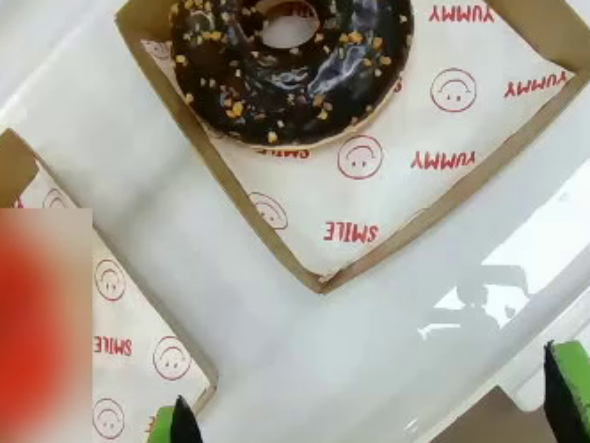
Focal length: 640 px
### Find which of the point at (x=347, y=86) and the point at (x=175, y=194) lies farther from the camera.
the point at (x=175, y=194)

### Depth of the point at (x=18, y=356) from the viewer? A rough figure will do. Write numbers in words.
twenty-five centimetres

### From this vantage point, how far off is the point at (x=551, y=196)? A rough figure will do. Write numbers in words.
twenty-two centimetres

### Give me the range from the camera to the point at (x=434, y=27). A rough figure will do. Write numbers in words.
twenty-three centimetres

